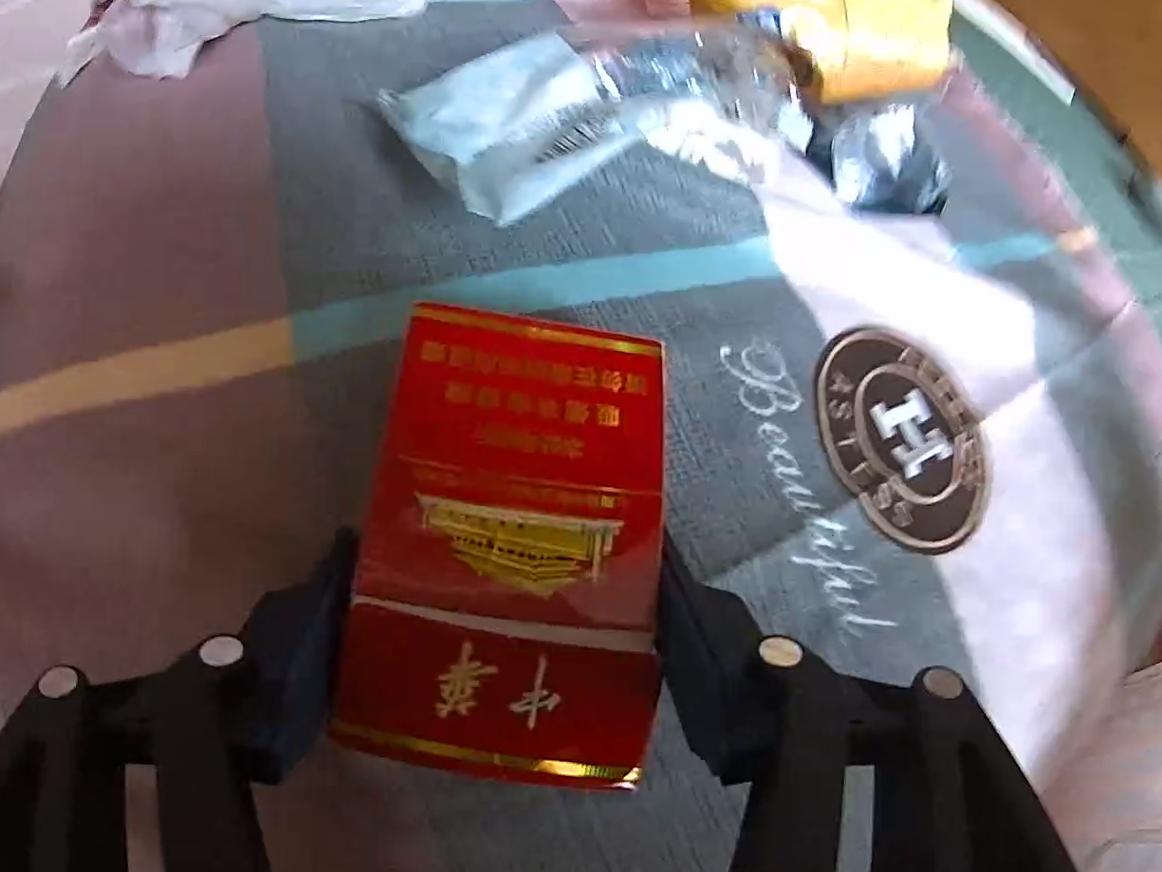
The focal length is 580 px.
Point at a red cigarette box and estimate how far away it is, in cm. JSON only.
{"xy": [512, 505], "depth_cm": 10.5}
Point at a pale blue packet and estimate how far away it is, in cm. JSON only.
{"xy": [512, 117], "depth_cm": 15.8}
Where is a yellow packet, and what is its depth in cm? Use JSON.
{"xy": [837, 23], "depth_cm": 14.8}
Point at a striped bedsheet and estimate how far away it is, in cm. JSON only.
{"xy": [142, 544], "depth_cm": 11.3}
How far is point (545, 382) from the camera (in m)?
0.117
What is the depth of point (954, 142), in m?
0.263
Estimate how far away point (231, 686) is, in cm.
6.8
